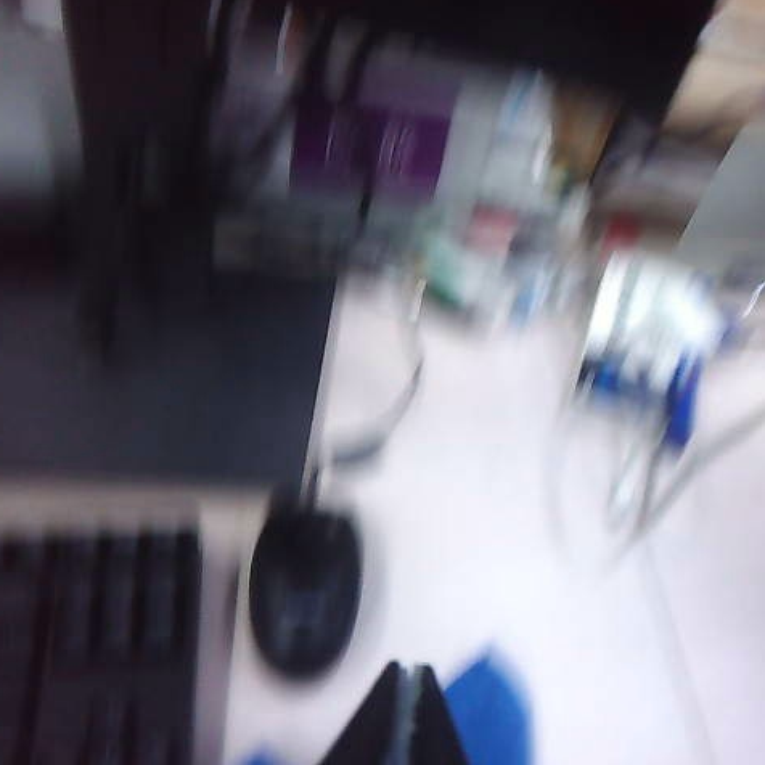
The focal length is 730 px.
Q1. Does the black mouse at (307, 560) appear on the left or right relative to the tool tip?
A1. left

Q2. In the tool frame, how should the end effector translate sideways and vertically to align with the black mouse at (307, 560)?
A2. left: 9.0 cm, then down: 20.7 cm

